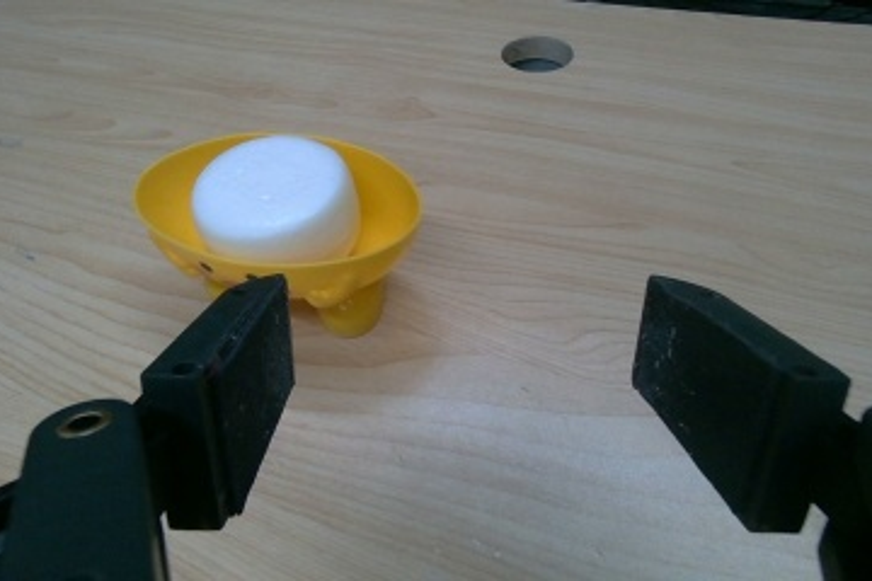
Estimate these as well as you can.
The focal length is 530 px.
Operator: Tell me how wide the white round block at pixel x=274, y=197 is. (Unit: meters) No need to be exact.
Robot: It's about 0.06m across.
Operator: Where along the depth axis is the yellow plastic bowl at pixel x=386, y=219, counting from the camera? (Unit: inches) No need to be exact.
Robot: 9in or so.
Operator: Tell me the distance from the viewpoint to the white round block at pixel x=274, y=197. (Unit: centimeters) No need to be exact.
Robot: Roughly 20cm from the viewpoint.
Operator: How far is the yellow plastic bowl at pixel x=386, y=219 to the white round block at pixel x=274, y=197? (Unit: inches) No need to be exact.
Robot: Roughly 2in.
